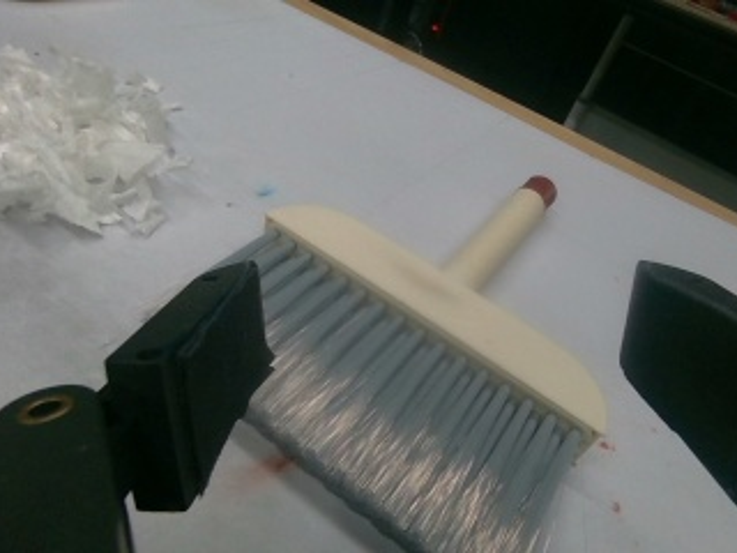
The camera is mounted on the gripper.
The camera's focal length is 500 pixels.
* **the grey bristles at 401,404/the spot at 123,95 farther from lens:** spot at 123,95
* **the spot at 692,157 observed depth (cm):** 143.9
* **depth reading for the spot at 263,468 (cm):** 16.0
* **the spot at 388,494 z-depth (cm):** 14.8
* **camera range to the spot at 689,461 (cm):** 19.7
* **depth reading for the spot at 622,268 (cm):** 29.8
* **point-to-point distance the grey bristles at 401,404–the spot at 689,461 (cm):** 12.9
